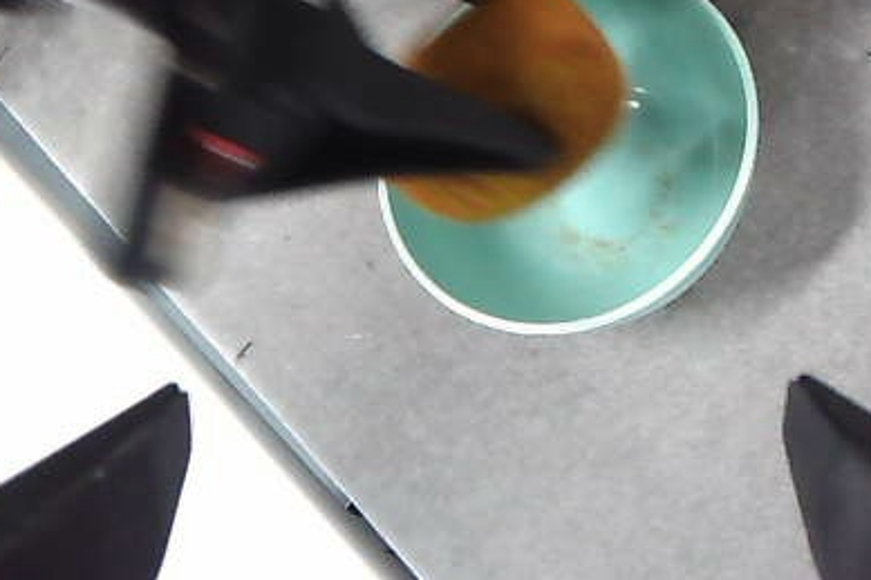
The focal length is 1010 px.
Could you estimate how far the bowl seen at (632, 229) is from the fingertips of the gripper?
22.1 cm
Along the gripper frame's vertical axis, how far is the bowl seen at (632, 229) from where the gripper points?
down: 6.9 cm
